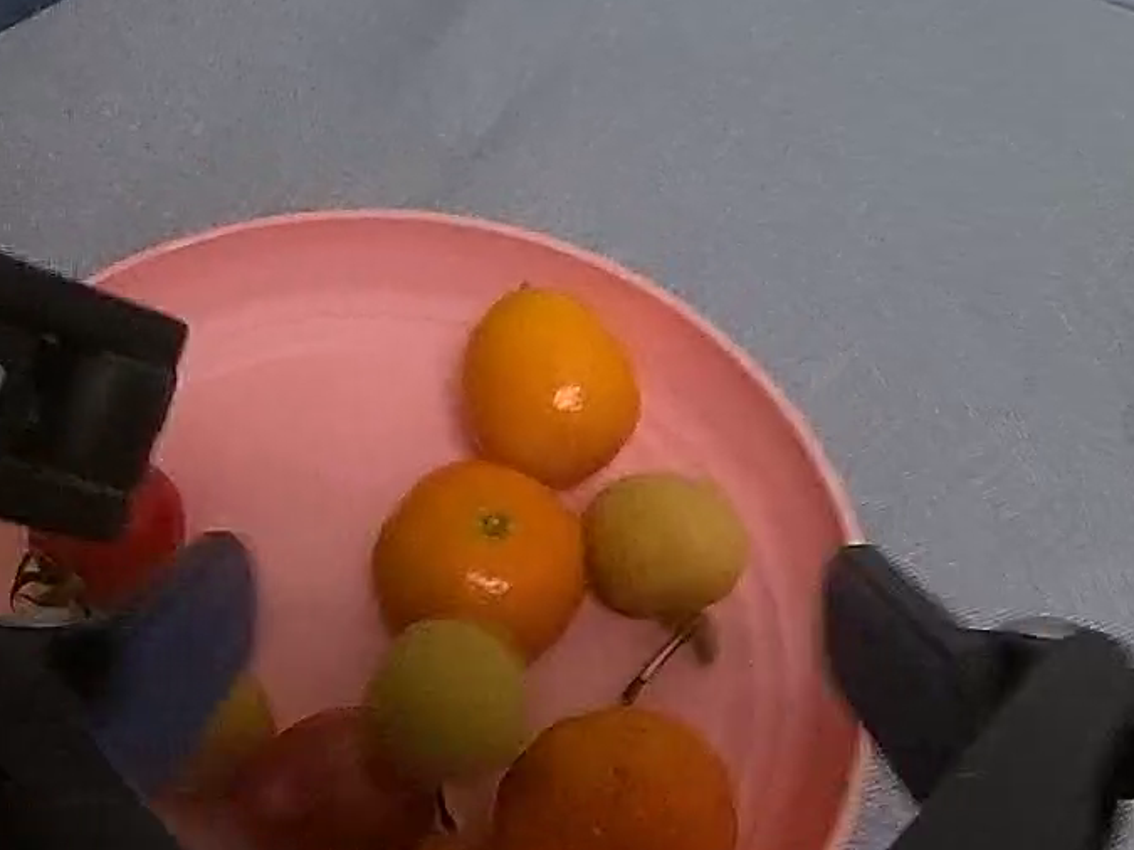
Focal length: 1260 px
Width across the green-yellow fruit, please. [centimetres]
2.6 centimetres
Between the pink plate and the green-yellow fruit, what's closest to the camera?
The green-yellow fruit
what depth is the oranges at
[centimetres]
21.4 centimetres
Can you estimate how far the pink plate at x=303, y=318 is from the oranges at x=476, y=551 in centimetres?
8.5 centimetres
